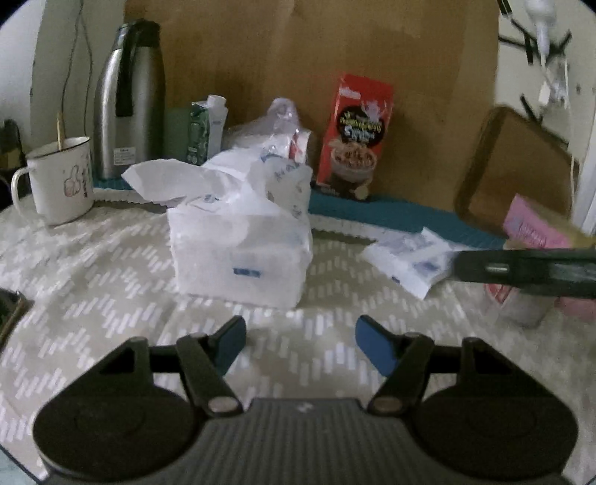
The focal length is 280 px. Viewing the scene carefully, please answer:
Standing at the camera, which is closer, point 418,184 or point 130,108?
point 130,108

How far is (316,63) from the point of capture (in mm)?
395

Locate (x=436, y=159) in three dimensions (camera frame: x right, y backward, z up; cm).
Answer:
(25.4, -47.4, 18.6)

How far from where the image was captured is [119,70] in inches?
9.25

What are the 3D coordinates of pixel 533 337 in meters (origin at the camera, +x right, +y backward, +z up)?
(0.214, -0.186, -0.077)

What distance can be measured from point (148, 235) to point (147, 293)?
8.2 centimetres

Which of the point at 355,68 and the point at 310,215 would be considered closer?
the point at 310,215

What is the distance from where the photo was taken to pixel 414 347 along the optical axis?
0.090 meters

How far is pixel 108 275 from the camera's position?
0.170m

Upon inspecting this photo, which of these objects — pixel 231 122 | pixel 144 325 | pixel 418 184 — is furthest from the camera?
pixel 418 184

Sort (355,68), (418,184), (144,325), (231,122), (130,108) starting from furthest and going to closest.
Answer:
(418,184) > (231,122) > (355,68) > (130,108) > (144,325)

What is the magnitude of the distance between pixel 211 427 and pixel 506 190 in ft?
2.111

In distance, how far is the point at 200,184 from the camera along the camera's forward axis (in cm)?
15.8

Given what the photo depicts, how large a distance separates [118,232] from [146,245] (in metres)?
0.043

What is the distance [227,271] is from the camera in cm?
16.4

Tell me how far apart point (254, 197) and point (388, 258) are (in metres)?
0.142

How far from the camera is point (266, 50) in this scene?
0.382 meters

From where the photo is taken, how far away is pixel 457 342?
0.579 feet

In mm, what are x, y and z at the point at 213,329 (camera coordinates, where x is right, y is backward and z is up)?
(-55, -155, -44)

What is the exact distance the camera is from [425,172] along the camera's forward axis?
488 millimetres

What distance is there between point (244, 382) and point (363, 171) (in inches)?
13.39

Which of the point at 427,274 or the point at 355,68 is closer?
the point at 427,274

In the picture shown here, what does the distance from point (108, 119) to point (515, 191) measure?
30.20 inches
